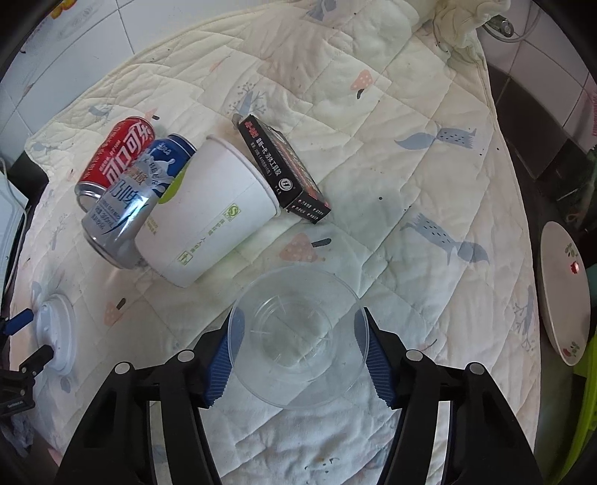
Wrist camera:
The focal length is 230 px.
What distance is the spot at pixel [449, 262] from the camera at (centimeters)? 15.6
What distance is the spot at pixel [110, 259] from the camera at (centimeters)? 12.5
What distance is the spot at pixel [288, 328] from the camera at (centimeters)? 13.7
What distance is the spot at pixel [348, 231] from the camera at (centimeters)? 17.2
